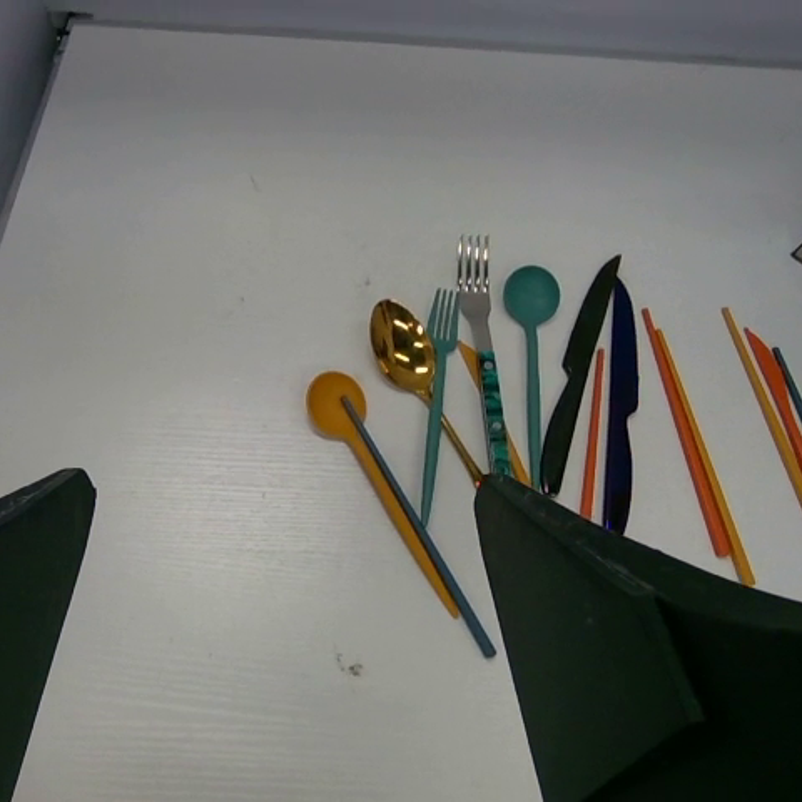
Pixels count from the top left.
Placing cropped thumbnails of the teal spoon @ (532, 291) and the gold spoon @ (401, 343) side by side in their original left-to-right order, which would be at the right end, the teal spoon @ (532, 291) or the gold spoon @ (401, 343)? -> the teal spoon
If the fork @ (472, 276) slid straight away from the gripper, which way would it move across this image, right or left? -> right
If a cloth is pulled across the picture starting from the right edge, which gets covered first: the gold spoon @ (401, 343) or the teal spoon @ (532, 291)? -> the teal spoon
